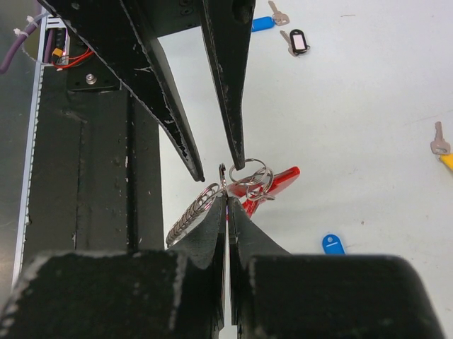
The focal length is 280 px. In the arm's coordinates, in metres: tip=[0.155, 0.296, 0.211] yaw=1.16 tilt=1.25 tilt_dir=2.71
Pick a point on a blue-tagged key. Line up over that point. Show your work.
Blue-tagged key: pixel (333, 246)
Going straight down, the gripper lands at: (220, 241)
Offset right in the picture ≈ 0.134 m
Offset up in the picture ≈ -0.007 m
Picture right, in the arm's axes = (cos(yaw), sin(yaw)) = (cos(1.16), sin(1.16)) = (0.399, 0.917)
Picture up, in the arm's axes = (-sin(yaw), cos(yaw)) = (-0.917, 0.399)
Move = offset right * picture right + offset up * picture up = 0.134 * (0.399, 0.917) + (-0.007) * (-0.917, 0.399) = (0.060, 0.120) m
New position = tip + move = (0.155, 0.296) + (0.060, 0.120) = (0.215, 0.416) m
Distance to move = sqrt(0.060^2 + 0.120^2) = 0.134 m
Lined up already (within 0.02 m)? 0.134 >= 0.02, so no
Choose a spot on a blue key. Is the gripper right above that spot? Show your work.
Blue key: pixel (265, 22)
Going straight down, the gripper lands at: (220, 241)
Offset right in the picture ≈ 0.065 m
Offset up in the picture ≈ 0.331 m
Picture right, in the arm's axes = (cos(yaw), sin(yaw)) = (cos(1.16), sin(1.16)) = (0.399, 0.917)
Picture up, in the arm's axes = (-sin(yaw), cos(yaw)) = (-0.917, 0.399)
Move = offset right * picture right + offset up * picture up = 0.065 * (0.399, 0.917) + 0.331 * (-0.917, 0.399) = (-0.278, 0.192) m
New position = tip + move = (0.155, 0.296) + (-0.278, 0.192) = (-0.123, 0.488) m
Distance to move = sqrt((-0.278)^2 + 0.192^2) = 0.338 m
Lined up (within 0.02 m)? 0.338 >= 0.02, so no
